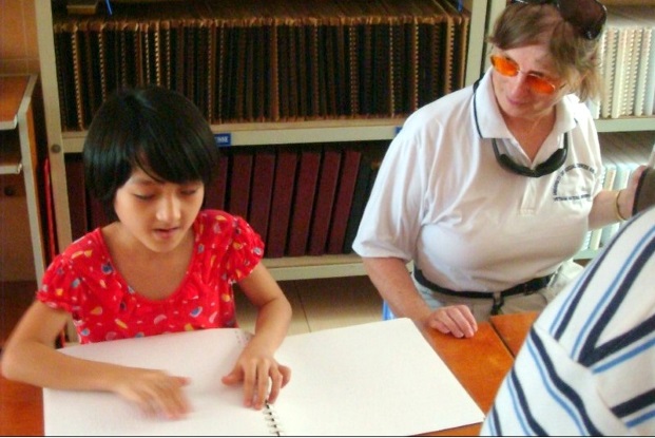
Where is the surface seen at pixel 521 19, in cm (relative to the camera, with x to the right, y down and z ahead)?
(34, -35, 137)

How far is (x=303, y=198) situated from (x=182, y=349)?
3.93ft

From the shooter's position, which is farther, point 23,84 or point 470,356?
point 23,84

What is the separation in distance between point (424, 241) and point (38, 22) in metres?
1.08

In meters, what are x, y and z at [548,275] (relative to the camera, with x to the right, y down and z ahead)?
(0.44, 0.11, 1.55)

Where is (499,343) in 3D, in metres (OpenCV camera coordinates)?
(0.25, 0.18, 1.16)

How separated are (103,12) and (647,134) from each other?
1744mm

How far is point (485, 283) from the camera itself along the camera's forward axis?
4.95 ft

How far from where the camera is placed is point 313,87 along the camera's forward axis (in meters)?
2.12

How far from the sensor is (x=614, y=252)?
54cm

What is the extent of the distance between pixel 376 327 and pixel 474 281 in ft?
1.35

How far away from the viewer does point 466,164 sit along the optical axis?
4.77ft

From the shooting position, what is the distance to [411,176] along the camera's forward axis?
4.82ft

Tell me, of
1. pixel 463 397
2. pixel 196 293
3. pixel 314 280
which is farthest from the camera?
pixel 314 280

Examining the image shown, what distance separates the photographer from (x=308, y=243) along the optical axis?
2.37m

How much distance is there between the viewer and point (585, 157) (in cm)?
154

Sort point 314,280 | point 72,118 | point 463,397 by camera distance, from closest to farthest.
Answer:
1. point 463,397
2. point 72,118
3. point 314,280

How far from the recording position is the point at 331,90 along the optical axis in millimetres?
2135

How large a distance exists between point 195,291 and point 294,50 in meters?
0.98

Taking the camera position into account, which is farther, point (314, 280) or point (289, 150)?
point (314, 280)

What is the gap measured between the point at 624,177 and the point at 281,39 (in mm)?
1095

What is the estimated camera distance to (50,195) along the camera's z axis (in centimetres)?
207

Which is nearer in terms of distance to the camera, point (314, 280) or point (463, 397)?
point (463, 397)
